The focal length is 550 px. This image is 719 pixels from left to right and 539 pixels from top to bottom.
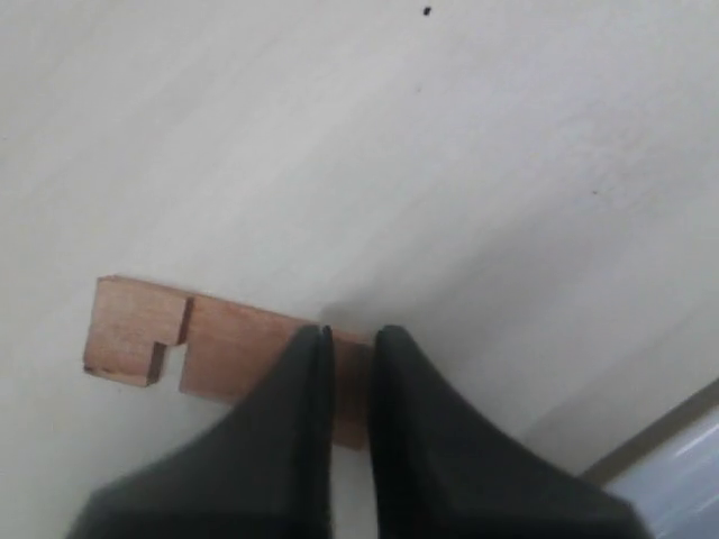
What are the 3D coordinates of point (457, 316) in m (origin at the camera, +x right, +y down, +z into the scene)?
(0.023, 0.017, 0.127)

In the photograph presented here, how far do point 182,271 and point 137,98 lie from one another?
0.045 meters

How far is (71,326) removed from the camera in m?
0.146

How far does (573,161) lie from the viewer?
0.122 meters

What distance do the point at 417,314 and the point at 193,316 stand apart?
5.6 centimetres

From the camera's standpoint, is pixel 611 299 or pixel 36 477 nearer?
pixel 611 299

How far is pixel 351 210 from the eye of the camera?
0.132 metres

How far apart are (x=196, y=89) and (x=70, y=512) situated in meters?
0.116

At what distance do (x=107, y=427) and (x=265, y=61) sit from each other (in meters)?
0.102

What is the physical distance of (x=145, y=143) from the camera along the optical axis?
0.142 m

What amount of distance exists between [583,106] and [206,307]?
99mm

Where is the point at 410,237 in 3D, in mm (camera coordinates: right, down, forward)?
(12, -2, 129)

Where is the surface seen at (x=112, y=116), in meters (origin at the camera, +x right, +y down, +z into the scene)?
(-0.063, -0.033, 0.143)

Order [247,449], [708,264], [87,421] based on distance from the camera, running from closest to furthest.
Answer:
[247,449], [708,264], [87,421]

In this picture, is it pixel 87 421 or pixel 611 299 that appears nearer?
pixel 611 299

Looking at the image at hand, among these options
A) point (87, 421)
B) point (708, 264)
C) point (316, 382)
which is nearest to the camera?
point (316, 382)

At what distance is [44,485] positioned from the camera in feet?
0.489

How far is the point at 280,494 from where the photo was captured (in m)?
0.056

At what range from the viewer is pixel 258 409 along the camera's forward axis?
80mm

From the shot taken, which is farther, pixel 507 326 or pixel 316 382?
pixel 507 326

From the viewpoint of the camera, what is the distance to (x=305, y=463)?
0.071 m

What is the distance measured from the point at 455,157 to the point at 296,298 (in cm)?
5.1

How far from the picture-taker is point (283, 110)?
13.4cm
